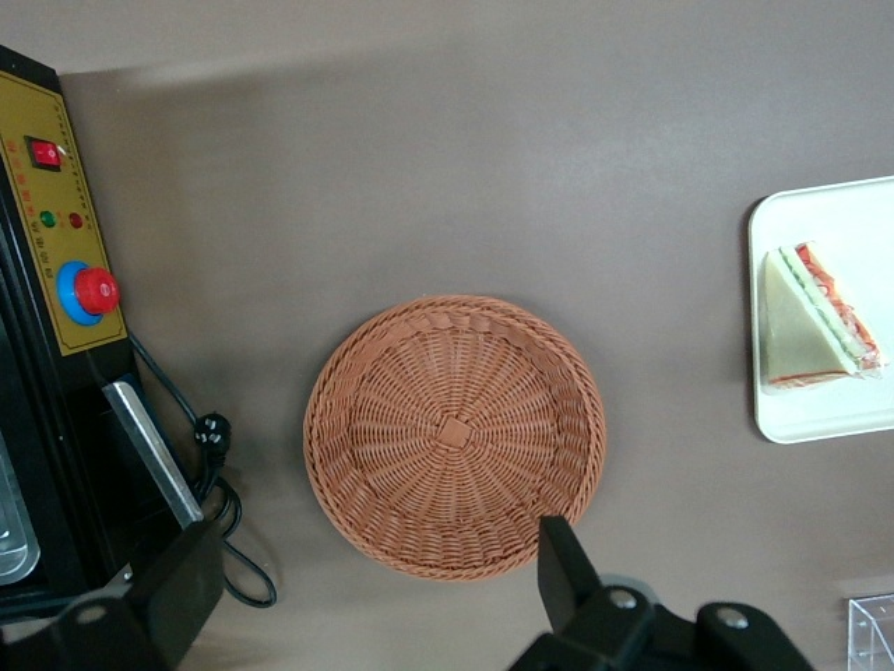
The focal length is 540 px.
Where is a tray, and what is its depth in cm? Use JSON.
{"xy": [823, 421], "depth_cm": 58.3}
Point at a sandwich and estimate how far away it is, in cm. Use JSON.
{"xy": [817, 316], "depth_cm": 49.6}
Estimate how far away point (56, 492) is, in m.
0.427
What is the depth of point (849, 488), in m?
0.601
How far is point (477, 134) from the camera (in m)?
0.525
